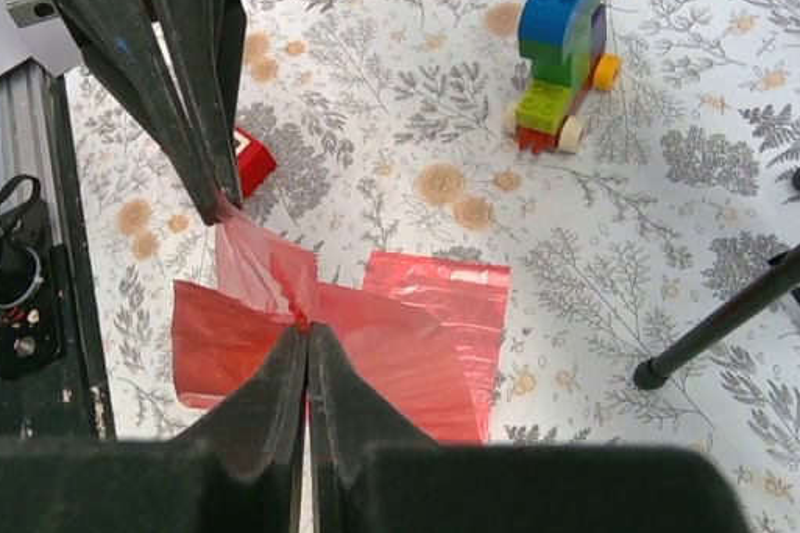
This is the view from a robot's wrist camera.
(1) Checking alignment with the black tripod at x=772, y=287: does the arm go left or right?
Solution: Should be right.
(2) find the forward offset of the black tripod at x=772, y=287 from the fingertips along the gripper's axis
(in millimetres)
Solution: The black tripod at x=772, y=287 is 86 mm ahead.
